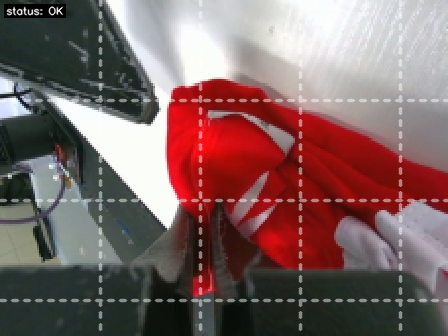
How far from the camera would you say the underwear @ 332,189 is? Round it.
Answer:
about 12 cm
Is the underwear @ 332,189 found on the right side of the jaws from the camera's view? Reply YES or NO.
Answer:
YES
